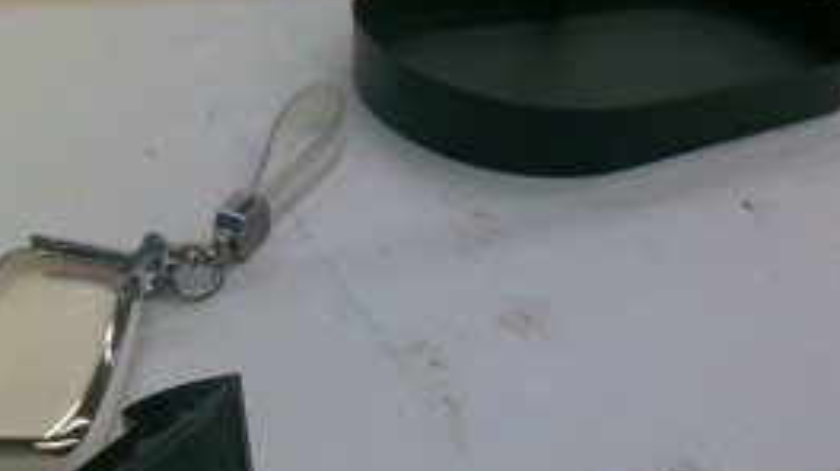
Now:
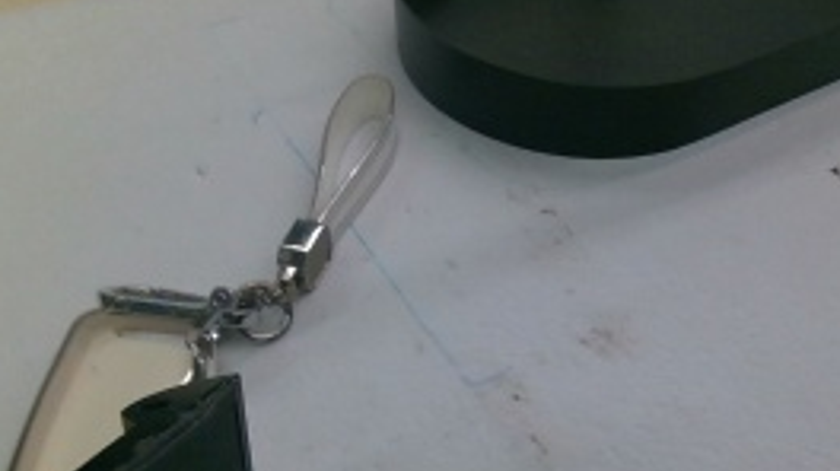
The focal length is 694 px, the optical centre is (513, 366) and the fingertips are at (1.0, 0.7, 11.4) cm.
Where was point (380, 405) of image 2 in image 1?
[300, 361]
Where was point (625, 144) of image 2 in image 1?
[557, 165]
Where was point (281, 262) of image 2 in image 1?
[217, 226]
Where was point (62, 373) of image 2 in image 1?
out of view
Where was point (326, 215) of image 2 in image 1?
[267, 191]
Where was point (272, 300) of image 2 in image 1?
[205, 260]
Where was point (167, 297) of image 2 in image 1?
[99, 245]
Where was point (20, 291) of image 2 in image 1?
out of view
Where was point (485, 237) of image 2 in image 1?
[418, 230]
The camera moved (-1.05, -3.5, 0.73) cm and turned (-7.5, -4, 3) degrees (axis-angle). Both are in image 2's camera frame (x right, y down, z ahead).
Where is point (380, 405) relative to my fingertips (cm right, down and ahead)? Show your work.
In image 1: (300, 361)
Lens distortion: small
Corrected for the turn = (300, 361) rotated by (7.5, 4, -3) degrees = (348, 280)
Shift in y = 280 - 405 = -125 px
Pixels from centre = 280 - 366 = -86 px
Depth = (focal length * move down - pixels from centre * move ahead) / shift = (694 * (-3.5) - (-86) * 0.73) / (-125) = (-2429 - (-62.78)) / (-125) = -2366.22 / (-125) = 18.9 cm
Right of the camera = (x - centre x) * depth / focal length = (380 - 513) * 18.9 / 694 = -3.6 cm
Down from the camera = (y - centre y) * depth / focal length = (405 - 366) * 18.9 / 694 = 1.1 cm
Offset = (right, down, depth) - fingertips = (-3.6, 1.1, 18.9) - (1.0, 0.7, 11.4) = (-4.6, 0.4, 7.5) cm
Between the fingers? no
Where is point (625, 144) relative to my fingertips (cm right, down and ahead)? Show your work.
In image 1: (557, 165)
Lens distortion: small
Corrected for the turn = (557, 165) rotated by (7.5, 4, -3) degrees = (596, 57)
Shift in y = 57 - 144 = -87 px
Pixels from centre = 57 - 366 = -309 px
Depth = (focal length * move down - pixels from centre * move ahead) / shift = (694 * (-3.5) - (-309) * 0.73) / (-87) = (-2429 - (-225.57)) / (-87) = -2203.43 / (-87) = 25.3 cm
Right of the camera = (x - centre x) * depth / focal length = (625 - 513) * 25.3 / 694 = 4.1 cm
Down from the camera = (y - centre y) * depth / focal length = (144 - 366) * 25.3 / 694 = -8.1 cm
Offset = (right, down, depth) - fingertips = (4.1, -8.1, 25.3) - (1.0, 0.7, 11.4) = (3.1, -8.8, 13.9) cm
Between the fingers? no
